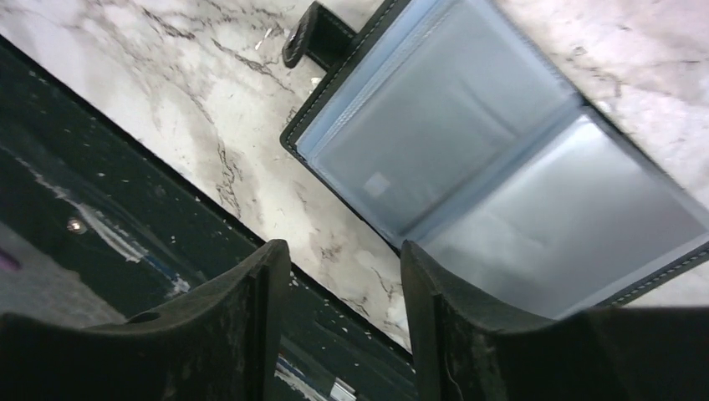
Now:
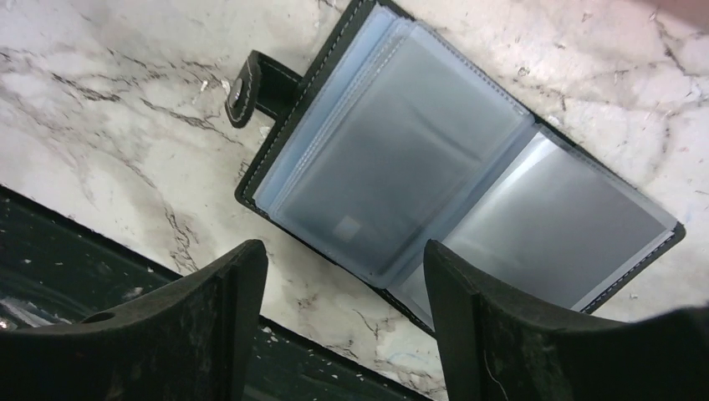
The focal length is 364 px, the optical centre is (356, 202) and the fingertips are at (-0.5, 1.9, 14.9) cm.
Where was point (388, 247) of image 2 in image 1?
[413, 208]
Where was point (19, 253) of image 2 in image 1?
[96, 166]
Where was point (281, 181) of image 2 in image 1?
[322, 131]
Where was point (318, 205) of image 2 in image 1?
[352, 158]
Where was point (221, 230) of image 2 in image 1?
[263, 171]
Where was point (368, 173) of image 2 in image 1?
[405, 134]
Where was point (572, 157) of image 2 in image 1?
[617, 147]
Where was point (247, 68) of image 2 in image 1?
[306, 14]
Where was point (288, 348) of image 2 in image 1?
[307, 294]
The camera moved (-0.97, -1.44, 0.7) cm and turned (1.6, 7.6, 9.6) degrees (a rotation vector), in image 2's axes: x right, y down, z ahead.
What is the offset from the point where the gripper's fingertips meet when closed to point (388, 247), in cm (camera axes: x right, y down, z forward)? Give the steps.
Match in image 1: (413, 208)
Lens distortion: small
Without the rotation = (413, 208) rotated by (-1.6, -7.6, -9.6) degrees = (366, 213)
Shift in y = 213 - 247 = -34 px
Pixels from centre = 213 - 202 = 11 px
Depth = (focal length * move down - pixels from centre * move ahead) / shift = (364 * (-1.44) - 11 * 0.7) / (-34) = (-524.16 - 7.7) / (-34) = -531.86 / (-34) = 15.6 cm
Right of the camera = (x - centre x) * depth / focal length = (388 - 356) * 15.6 / 364 = 1.4 cm
Down from the camera = (y - centre y) * depth / focal length = (247 - 202) * 15.6 / 364 = 1.9 cm
From the fingertips = (right, down, depth) - fingertips = (1.4, 1.9, 15.6) - (-0.5, 1.9, 14.9) = (1.9, 0.0, 0.7) cm
Between the fingers? yes
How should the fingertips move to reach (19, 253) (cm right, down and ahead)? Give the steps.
Match in image 1: (96, 166)
Lens distortion: small
Without the rotation = (96, 166) rotated by (-1.6, -7.6, -9.6) degrees = (13, 226)
Shift in y = 226 - 253 = -27 px
Pixels from centre = 226 - 202 = 24 px
Depth = (focal length * move down - pixels from centre * move ahead) / shift = (364 * (-1.44) - 24 * 0.7) / (-27) = (-524.16 - 16.8) / (-27) = -540.96 / (-27) = 20.0 cm
Right of the camera ~ -18.8 cm
Down from the camera ~ 2.9 cm
From the fingertips = (right, down, depth) - fingertips = (-18.8, 2.9, 20.0) - (-0.5, 1.9, 14.9) = (-18.3, 1.0, 5.1) cm
Between the fingers? no
